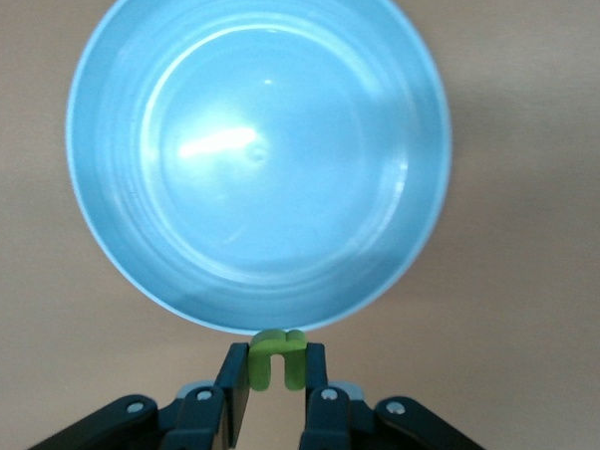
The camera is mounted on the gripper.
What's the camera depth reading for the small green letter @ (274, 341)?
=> 15.2 cm
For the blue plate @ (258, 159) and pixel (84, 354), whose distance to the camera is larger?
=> pixel (84, 354)
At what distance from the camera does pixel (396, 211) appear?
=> 21.8 cm
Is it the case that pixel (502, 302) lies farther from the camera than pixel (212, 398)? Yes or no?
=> yes
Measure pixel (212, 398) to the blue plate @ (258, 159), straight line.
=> 14.1 cm
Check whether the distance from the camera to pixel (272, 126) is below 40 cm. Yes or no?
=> yes
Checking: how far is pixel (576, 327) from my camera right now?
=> 24.7 cm
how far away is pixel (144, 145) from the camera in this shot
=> 22.1 cm
